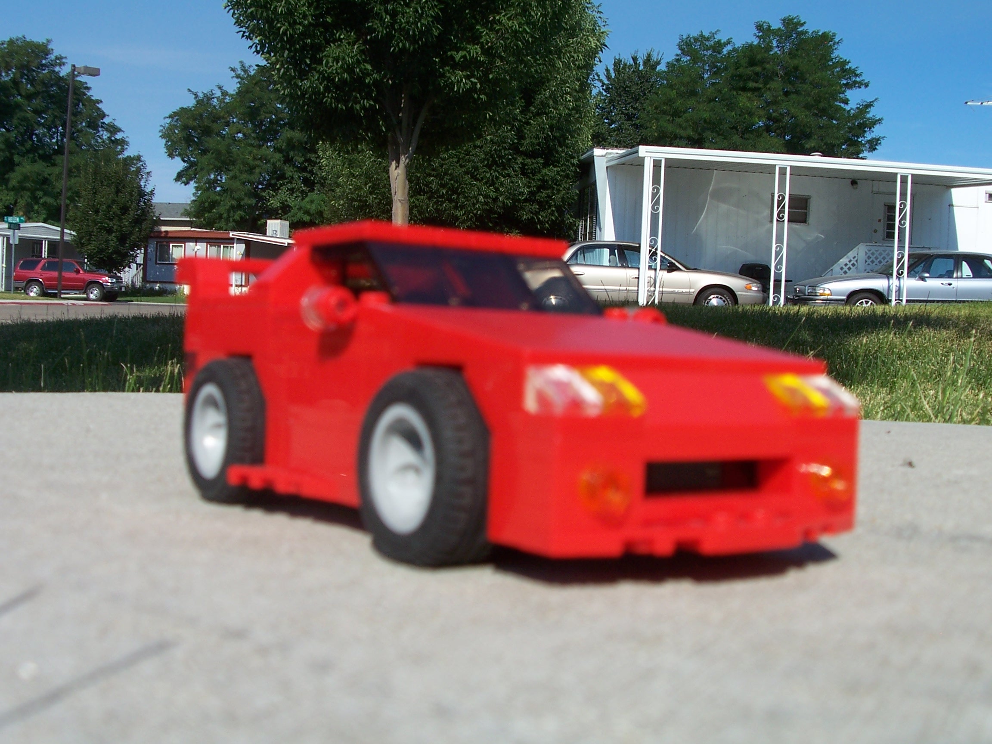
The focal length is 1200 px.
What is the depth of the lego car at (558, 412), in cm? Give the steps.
Opposite edges: (182, 391), (853, 395)
True size ≈ 13.8 cm
Size in the image = √((853 − 182)² + (395 − 391)²) = 671 px
Depth = focal length × true size / size in the image = 1200 × 13.8 / 671 = 24.7 cm
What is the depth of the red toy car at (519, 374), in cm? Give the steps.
Opposite edges: (186, 408), (860, 408)
True size ≈ 13.9 cm
Size in the image = 860 − 186 = 674 px
Depth = focal length × true size / size in the image = 1200 × 13.9 / 674 = 24.7 cm
